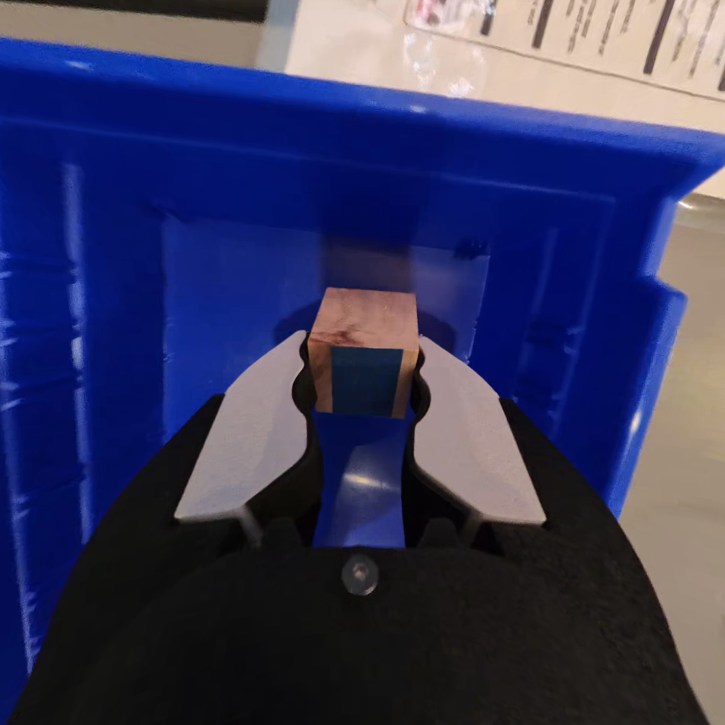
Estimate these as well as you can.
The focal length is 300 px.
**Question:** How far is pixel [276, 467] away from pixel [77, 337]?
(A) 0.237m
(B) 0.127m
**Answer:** B

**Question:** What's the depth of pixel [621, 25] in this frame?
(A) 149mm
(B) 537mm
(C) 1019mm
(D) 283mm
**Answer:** A

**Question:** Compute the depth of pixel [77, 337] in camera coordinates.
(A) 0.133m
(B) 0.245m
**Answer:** A

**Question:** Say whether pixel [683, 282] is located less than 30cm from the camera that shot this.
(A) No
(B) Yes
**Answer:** B

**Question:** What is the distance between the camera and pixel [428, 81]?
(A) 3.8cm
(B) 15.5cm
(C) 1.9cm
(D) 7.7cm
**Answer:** B

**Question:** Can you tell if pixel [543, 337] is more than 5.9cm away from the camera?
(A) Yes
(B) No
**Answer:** A

